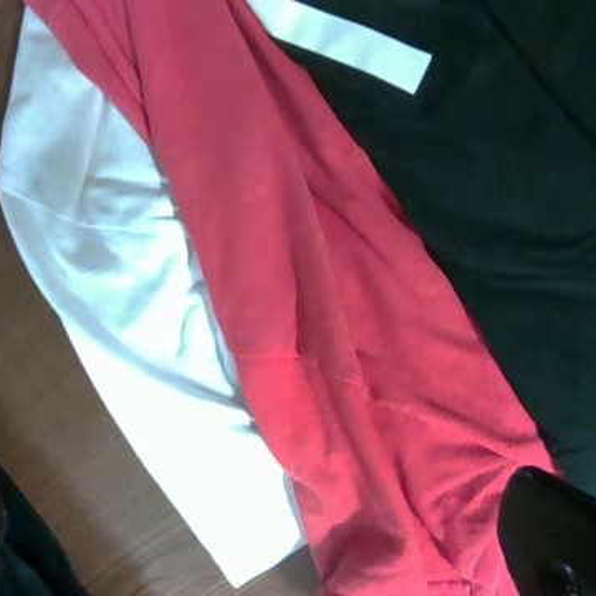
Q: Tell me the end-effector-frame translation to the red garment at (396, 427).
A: right: 61 mm; down: 73 mm; forward: 111 mm
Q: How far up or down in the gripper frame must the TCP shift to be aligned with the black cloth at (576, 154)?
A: up: 37 mm
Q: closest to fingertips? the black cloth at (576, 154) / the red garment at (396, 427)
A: the red garment
